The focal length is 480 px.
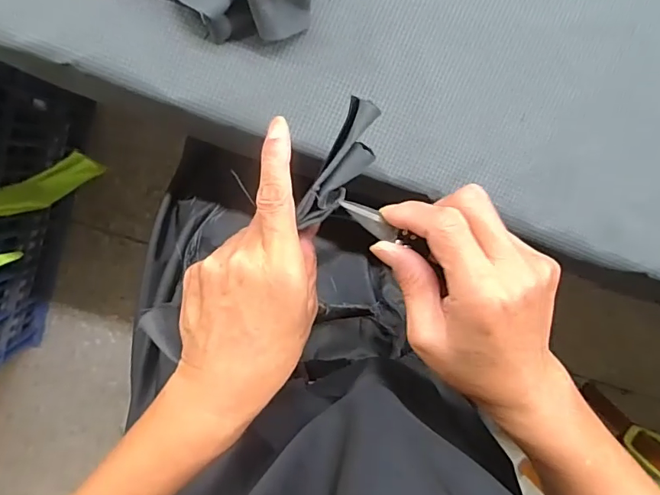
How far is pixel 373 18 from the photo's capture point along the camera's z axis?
1.125 feet

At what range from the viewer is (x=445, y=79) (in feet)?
1.170

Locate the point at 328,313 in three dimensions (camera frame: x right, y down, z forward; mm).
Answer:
(-1, 59, 425)

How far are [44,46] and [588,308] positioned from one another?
135.6 centimetres

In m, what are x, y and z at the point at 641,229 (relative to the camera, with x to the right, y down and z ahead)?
(0.247, -0.014, 0.381)

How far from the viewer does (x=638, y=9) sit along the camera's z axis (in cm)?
35.7

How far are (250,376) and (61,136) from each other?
102.3cm

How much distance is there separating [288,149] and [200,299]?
0.090 m

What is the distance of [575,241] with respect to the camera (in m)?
0.377

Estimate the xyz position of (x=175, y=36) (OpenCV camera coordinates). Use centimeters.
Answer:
(-10.8, -14.7, 33.3)

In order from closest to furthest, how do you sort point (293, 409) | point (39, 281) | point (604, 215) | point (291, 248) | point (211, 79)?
1. point (291, 248)
2. point (293, 409)
3. point (211, 79)
4. point (604, 215)
5. point (39, 281)

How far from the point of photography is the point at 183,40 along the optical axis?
0.334 meters

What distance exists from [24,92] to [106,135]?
280mm

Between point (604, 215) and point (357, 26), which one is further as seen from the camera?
point (604, 215)

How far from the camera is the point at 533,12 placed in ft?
1.180

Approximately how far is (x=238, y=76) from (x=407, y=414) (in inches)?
9.81

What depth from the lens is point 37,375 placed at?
4.011ft

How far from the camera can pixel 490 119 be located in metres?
0.363

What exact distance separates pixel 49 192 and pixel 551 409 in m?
0.858

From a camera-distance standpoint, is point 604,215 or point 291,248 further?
point 604,215

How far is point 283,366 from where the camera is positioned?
0.806 feet

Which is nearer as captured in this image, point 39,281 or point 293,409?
point 293,409

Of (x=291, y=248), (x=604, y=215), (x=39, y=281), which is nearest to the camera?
(x=291, y=248)
